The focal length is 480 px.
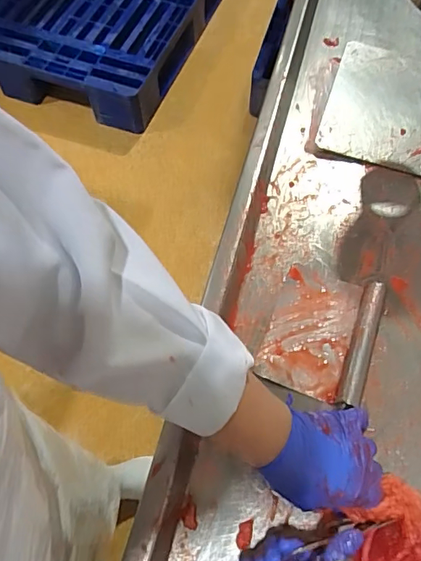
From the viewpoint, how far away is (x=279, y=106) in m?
0.71

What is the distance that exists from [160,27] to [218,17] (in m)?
0.29

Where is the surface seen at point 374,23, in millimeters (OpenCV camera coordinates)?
(288, -449, 811)

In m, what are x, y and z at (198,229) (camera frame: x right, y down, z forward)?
(-0.038, -0.172, 1.623)

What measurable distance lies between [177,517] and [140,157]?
58.53 inches

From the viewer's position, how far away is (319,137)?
0.67m

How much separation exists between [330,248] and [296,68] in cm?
33.6

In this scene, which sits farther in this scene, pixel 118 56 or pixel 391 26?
pixel 118 56

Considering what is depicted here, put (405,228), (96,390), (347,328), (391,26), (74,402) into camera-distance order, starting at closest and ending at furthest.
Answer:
(96,390), (347,328), (405,228), (391,26), (74,402)

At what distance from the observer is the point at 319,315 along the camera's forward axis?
0.56 meters

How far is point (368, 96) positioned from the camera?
72.2 centimetres

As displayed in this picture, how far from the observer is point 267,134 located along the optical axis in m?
0.68

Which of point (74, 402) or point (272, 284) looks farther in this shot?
point (74, 402)

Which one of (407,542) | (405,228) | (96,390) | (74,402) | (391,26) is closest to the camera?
(96,390)

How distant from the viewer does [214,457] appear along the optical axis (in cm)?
48.3

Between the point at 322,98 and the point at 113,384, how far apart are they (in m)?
0.56

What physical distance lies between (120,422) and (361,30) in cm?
113.0

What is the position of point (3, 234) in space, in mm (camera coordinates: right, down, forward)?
(-109, -24, 262)

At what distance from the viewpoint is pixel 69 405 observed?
1363 millimetres

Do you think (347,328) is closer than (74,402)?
Yes

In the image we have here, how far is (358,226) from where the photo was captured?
0.62 metres

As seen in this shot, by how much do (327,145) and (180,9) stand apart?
1493 mm

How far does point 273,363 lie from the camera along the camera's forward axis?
529 millimetres
